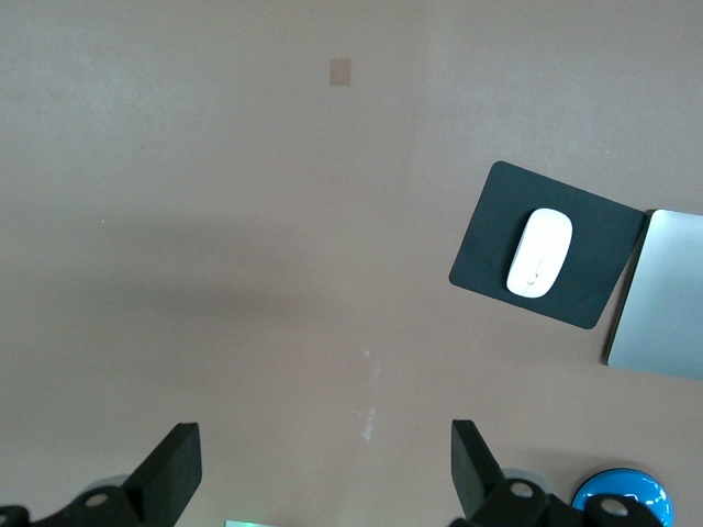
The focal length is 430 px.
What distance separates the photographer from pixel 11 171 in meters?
0.52

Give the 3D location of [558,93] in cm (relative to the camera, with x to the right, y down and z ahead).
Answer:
(23.8, -20.4, 49.4)

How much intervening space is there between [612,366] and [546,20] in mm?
438

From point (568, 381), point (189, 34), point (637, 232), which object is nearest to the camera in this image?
point (189, 34)

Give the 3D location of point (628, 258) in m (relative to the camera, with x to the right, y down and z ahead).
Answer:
(0.348, -0.012, 0.537)

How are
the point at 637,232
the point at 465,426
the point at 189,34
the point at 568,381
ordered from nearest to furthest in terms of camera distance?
the point at 465,426, the point at 189,34, the point at 637,232, the point at 568,381

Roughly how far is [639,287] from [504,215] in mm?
198

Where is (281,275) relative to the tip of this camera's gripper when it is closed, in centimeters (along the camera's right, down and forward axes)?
(-8.3, -5.4, 38.3)

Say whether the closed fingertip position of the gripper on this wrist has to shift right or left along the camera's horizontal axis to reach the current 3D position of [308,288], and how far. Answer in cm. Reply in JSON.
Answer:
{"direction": "left", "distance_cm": 5.0}

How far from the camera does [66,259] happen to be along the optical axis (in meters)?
0.55

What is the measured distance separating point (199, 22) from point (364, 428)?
552mm

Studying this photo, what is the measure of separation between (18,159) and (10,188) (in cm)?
3.8

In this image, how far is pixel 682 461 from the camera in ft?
1.97

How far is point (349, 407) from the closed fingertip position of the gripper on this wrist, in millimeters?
444

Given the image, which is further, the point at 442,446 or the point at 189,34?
the point at 442,446

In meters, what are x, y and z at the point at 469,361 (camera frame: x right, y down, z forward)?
(0.154, 0.126, 0.571)

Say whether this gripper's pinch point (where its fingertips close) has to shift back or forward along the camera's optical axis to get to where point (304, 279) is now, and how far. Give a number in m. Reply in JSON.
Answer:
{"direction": "forward", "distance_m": 0.383}

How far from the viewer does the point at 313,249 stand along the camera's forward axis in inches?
21.21

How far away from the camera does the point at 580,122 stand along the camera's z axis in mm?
500

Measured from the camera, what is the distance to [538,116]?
1.639 feet

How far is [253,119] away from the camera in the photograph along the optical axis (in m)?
0.50

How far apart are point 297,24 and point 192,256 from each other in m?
0.30

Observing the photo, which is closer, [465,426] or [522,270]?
[465,426]

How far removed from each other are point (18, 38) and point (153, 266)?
296 millimetres

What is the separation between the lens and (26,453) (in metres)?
0.61

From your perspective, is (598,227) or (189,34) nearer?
(189,34)

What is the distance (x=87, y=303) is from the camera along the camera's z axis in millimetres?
559
